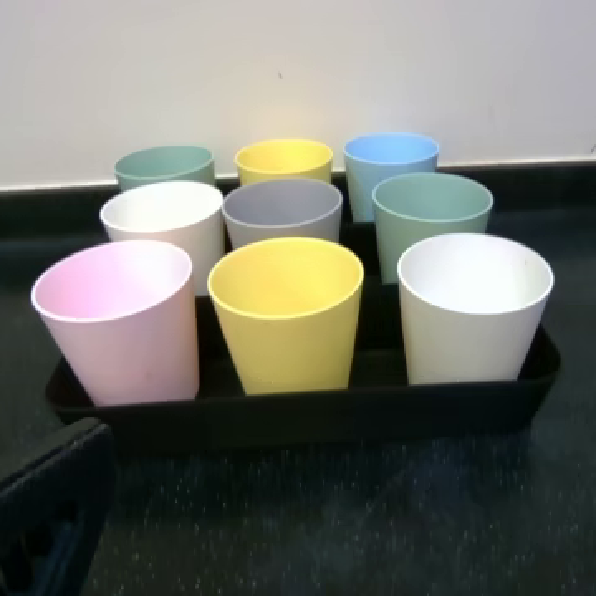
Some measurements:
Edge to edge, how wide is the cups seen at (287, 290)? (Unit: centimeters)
7 centimeters
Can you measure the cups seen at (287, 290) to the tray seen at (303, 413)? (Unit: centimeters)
7 centimeters
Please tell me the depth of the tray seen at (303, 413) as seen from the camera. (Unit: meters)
0.27 meters
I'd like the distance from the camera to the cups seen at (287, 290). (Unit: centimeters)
31 centimeters
